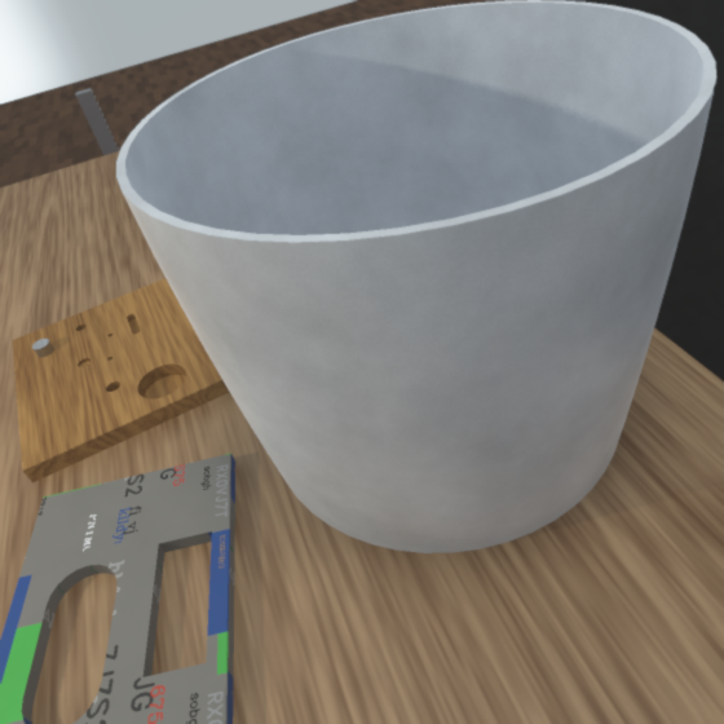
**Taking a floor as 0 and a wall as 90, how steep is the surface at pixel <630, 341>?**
roughly 85°

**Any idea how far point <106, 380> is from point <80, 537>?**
roughly 0.133 m

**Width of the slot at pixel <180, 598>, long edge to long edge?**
roughly 0.030 m

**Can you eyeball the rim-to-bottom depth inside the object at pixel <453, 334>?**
roughly 0.194 m

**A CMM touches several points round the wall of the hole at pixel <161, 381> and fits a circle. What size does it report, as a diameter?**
roughly 0.036 m

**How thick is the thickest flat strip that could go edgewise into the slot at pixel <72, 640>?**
roughly 0.038 m

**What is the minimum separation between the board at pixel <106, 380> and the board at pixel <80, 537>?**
roughly 0.027 m

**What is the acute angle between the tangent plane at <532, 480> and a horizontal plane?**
roughly 84°

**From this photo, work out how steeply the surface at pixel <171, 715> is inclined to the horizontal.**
roughly 0°

